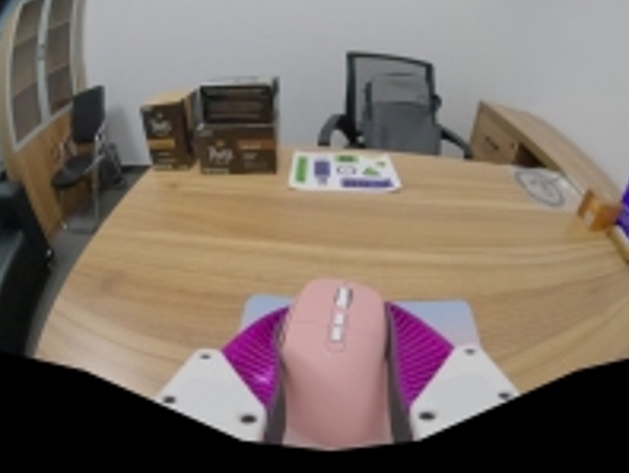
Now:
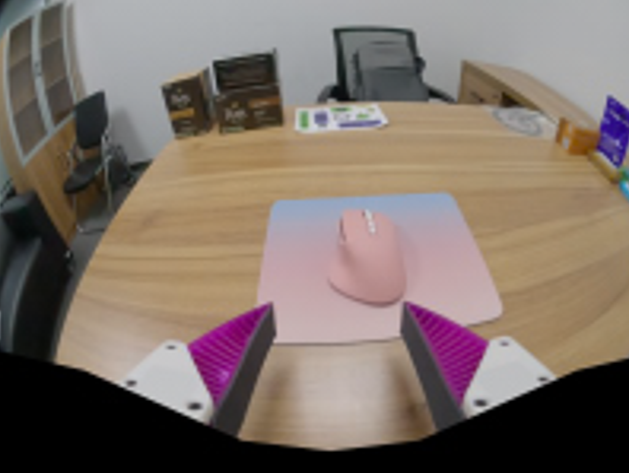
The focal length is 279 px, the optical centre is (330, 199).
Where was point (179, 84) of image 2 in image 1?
[160, 107]
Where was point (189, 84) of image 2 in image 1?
[171, 109]
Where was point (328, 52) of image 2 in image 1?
[339, 76]
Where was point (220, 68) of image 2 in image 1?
[208, 96]
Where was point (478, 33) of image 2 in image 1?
[497, 72]
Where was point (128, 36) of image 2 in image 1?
[134, 32]
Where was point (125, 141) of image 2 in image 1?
[119, 141]
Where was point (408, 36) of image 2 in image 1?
[426, 69]
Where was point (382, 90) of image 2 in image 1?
[392, 128]
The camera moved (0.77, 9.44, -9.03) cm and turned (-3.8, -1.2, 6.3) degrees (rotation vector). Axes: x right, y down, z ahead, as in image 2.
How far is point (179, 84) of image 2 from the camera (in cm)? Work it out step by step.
Same point in image 1: (160, 107)
Lens distortion: too large to triangulate
Depth by eye: about 51.5 cm
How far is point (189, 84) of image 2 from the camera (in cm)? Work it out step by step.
Same point in image 1: (171, 109)
Lens distortion: too large to triangulate
Depth by eye: about 52.0 cm
